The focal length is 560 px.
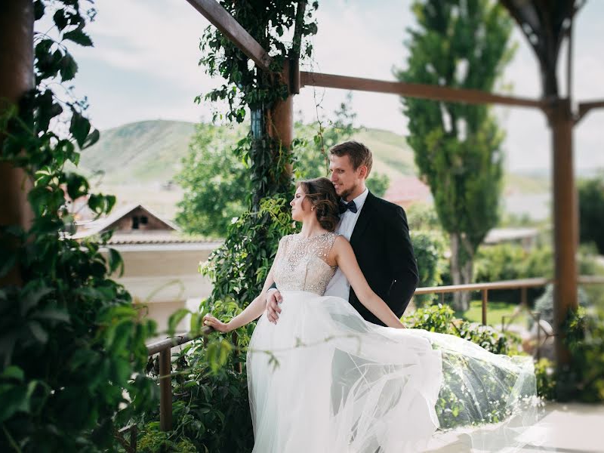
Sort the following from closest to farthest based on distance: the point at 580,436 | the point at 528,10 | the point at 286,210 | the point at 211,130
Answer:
the point at 286,210 → the point at 580,436 → the point at 528,10 → the point at 211,130

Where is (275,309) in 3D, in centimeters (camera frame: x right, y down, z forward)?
(-10, 31, 213)

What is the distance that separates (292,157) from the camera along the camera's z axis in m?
2.85

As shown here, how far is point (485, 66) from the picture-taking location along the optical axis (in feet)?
30.9

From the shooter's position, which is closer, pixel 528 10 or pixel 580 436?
pixel 580 436

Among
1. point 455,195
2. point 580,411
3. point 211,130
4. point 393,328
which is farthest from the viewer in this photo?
point 211,130

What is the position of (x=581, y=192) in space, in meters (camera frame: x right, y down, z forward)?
(2.50, -0.30, 5.02)

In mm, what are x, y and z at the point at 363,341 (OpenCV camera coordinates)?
(218, 407, 1991)

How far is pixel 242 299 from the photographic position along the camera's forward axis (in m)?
2.83

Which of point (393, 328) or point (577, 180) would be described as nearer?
point (393, 328)

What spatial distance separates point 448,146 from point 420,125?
2.01ft

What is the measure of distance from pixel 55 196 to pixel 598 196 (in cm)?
495

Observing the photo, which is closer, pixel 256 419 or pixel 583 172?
pixel 256 419

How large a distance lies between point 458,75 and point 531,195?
2.58 metres

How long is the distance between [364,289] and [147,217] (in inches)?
343

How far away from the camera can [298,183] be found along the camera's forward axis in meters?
2.27

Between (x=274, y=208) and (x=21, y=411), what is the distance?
1647mm

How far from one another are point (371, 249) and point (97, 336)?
1285 millimetres

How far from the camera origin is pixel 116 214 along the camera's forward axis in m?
9.20

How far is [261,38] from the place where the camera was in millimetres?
2789

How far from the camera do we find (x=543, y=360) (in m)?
4.52

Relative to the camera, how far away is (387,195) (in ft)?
31.8

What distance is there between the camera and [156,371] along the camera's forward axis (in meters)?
2.37
